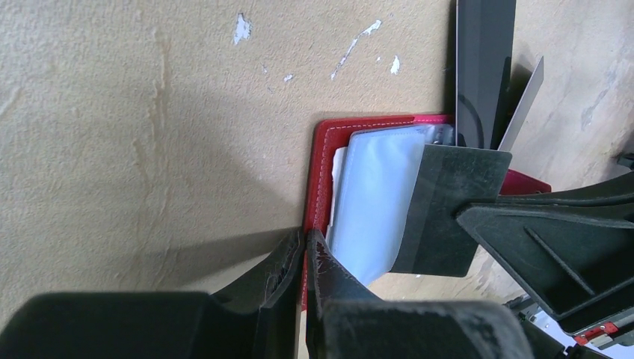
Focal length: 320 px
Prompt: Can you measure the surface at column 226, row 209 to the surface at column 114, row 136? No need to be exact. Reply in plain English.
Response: Going straight from the surface at column 226, row 209 to the surface at column 114, row 136 covers 5 centimetres.

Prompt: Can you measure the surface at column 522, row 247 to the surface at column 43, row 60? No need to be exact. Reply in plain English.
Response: Going straight from the surface at column 522, row 247 to the surface at column 43, row 60 covers 21 centimetres.

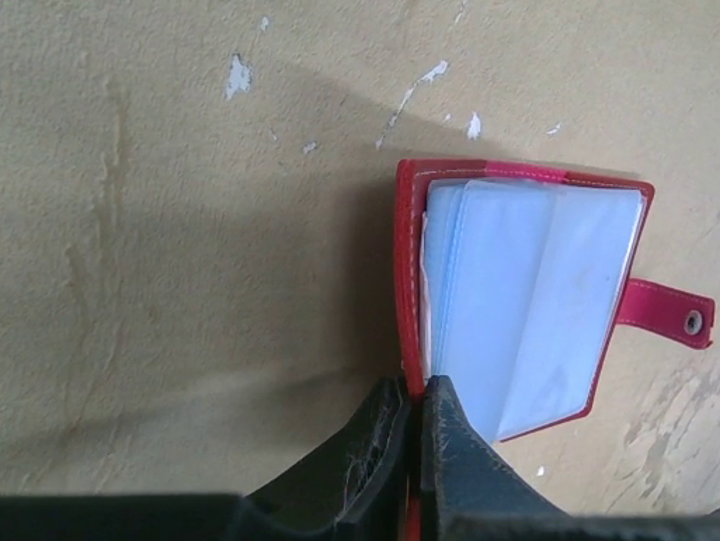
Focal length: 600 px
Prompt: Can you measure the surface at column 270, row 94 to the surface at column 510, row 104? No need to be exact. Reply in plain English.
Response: Going straight from the surface at column 270, row 94 to the surface at column 510, row 104 covers 8 centimetres.

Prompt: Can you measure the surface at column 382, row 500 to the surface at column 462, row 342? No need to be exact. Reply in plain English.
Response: Going straight from the surface at column 382, row 500 to the surface at column 462, row 342 covers 10 centimetres.

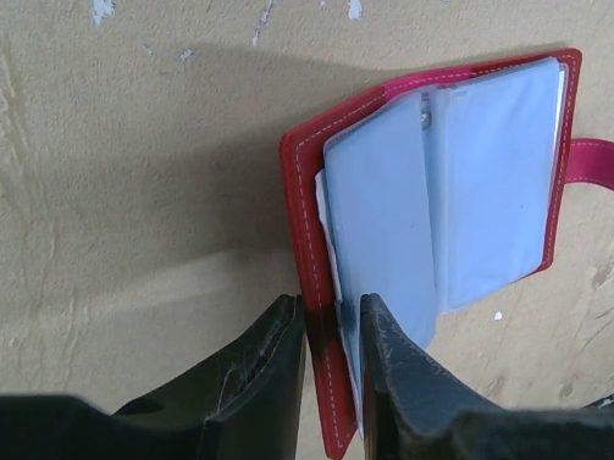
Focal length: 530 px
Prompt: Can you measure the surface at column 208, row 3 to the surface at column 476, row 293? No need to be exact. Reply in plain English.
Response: Going straight from the surface at column 208, row 3 to the surface at column 476, row 293 covers 15 centimetres.

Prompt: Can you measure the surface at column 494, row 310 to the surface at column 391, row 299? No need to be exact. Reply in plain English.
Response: Going straight from the surface at column 494, row 310 to the surface at column 391, row 299 covers 10 centimetres.

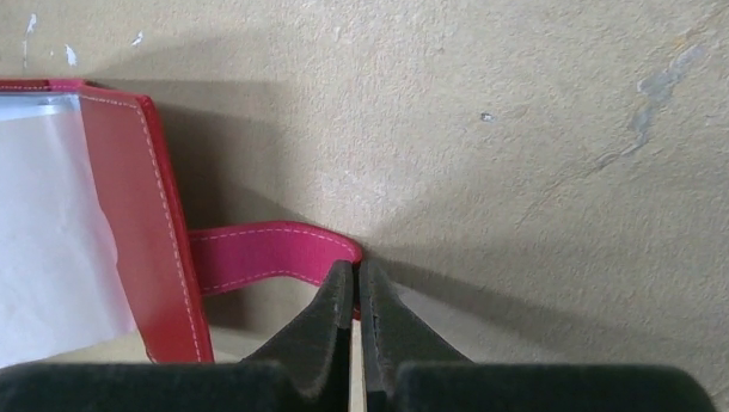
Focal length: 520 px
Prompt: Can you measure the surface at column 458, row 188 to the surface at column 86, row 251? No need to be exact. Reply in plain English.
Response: Going straight from the surface at column 458, row 188 to the surface at column 86, row 251 covers 14 centimetres.

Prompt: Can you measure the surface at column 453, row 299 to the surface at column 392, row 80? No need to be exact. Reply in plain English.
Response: Going straight from the surface at column 453, row 299 to the surface at column 392, row 80 covers 6 centimetres.

